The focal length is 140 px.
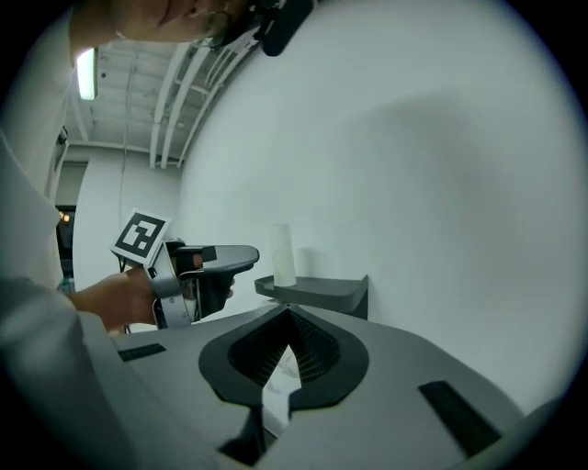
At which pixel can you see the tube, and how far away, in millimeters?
[282, 256], 194 millimeters

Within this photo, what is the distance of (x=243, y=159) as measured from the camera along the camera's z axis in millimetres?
411

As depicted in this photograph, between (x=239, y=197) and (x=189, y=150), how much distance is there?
1651 mm

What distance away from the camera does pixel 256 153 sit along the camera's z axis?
36.3 cm

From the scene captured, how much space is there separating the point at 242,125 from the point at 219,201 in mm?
322

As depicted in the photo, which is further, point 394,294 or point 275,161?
point 275,161

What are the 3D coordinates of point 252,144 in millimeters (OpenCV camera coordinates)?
(-130, -285, 383)

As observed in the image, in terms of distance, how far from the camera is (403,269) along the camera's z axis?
0.16m

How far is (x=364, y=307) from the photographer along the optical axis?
18.2 centimetres

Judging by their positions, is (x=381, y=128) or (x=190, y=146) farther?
(x=190, y=146)

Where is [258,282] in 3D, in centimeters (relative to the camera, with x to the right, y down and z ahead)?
(-5.8, 8.0, 22.2)

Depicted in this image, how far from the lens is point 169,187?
1.55 m

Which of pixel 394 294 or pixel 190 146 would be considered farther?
pixel 190 146

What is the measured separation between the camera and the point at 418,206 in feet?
0.47

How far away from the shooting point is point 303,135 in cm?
25.9

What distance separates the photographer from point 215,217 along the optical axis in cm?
55.3

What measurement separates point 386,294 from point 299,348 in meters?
0.15

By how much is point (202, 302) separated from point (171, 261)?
0.259 feet
